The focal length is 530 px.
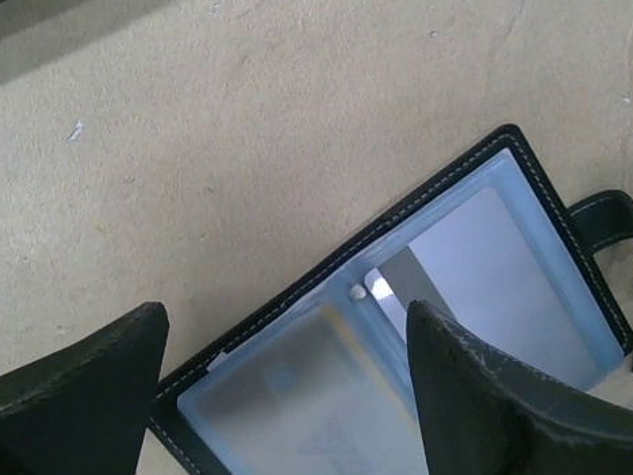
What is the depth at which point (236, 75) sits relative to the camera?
16.1cm

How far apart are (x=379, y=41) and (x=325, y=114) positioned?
0.030 m

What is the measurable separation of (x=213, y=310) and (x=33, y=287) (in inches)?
2.15

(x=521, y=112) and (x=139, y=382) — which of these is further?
(x=521, y=112)

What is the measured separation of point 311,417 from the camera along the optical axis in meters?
0.181

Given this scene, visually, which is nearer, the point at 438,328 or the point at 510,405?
the point at 510,405

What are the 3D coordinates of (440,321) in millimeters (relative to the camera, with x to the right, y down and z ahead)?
(29, 20, 125)

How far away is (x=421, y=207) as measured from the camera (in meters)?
0.177

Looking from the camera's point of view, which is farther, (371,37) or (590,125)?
(590,125)

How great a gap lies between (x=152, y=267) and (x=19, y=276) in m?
0.039

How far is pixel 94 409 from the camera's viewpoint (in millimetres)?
97

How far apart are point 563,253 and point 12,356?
187mm

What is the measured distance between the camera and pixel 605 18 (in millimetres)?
185

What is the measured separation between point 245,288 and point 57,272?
0.058 meters

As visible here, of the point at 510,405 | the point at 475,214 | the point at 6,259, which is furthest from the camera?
the point at 475,214

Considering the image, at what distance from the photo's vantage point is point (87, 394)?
9.4 cm

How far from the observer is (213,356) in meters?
0.172

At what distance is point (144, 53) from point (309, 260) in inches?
3.23

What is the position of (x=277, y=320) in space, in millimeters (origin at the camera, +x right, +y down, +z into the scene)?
(-13, 27, 173)

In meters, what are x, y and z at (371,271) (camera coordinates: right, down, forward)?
(0.018, 0.011, 0.172)

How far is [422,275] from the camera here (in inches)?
6.95

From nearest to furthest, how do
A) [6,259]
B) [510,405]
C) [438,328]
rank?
[510,405]
[438,328]
[6,259]

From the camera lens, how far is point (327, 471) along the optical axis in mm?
188
